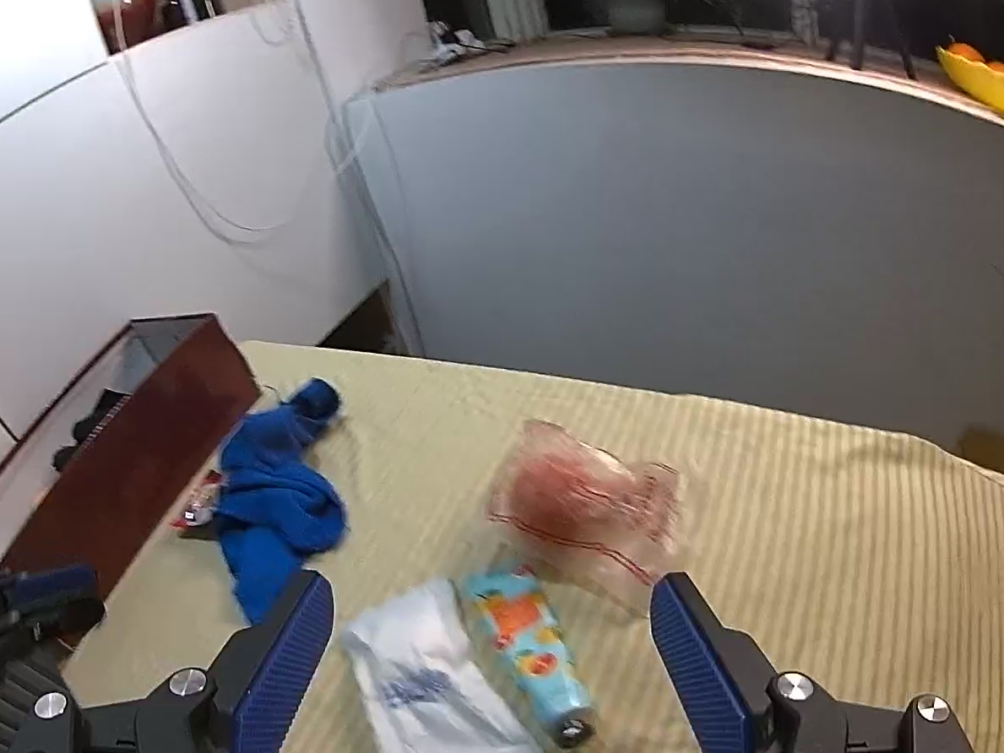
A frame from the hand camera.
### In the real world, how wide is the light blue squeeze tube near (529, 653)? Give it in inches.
1.2

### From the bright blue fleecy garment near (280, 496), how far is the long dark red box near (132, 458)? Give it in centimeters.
15.5

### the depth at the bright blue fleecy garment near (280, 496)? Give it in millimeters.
331

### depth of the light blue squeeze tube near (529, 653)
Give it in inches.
9.2

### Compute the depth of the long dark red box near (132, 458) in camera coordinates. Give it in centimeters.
35.4

